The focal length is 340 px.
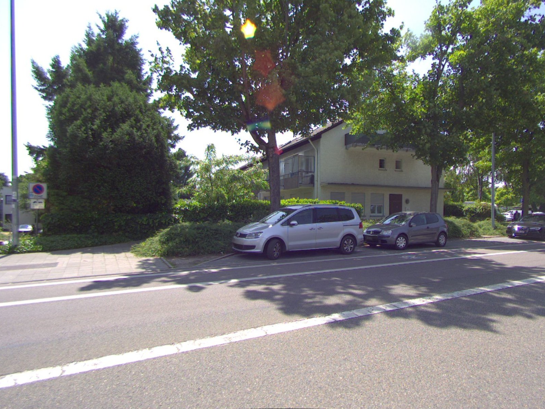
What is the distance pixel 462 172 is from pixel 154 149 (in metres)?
30.7

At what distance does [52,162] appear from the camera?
13.8 metres

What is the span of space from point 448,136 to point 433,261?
31.0 feet

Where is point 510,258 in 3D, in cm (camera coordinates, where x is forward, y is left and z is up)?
(962, -706, -154)

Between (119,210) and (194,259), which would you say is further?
(119,210)

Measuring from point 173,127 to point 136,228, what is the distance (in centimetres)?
1676

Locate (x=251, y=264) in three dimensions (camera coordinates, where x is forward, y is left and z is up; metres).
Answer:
(9.24, 0.56, -1.58)

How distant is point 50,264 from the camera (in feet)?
29.7

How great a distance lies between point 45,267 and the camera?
8676 millimetres

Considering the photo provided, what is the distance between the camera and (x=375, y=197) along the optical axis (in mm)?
26436

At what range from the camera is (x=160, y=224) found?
596 inches

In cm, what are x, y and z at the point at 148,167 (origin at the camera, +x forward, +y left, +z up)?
(1467, 529, 153)

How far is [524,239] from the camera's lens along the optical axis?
1696 cm

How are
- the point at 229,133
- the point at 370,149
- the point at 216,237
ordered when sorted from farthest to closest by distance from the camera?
the point at 370,149
the point at 229,133
the point at 216,237

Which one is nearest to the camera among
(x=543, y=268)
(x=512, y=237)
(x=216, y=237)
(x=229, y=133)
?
(x=543, y=268)

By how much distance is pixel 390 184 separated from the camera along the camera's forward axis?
2537 cm

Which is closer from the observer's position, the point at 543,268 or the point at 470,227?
the point at 543,268

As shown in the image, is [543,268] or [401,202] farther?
[401,202]

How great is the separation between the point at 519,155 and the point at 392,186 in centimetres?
871

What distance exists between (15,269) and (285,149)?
24.8m

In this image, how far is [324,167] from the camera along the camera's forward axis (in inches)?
977

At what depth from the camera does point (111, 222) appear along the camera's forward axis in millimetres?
14261

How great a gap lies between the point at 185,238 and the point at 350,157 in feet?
57.0
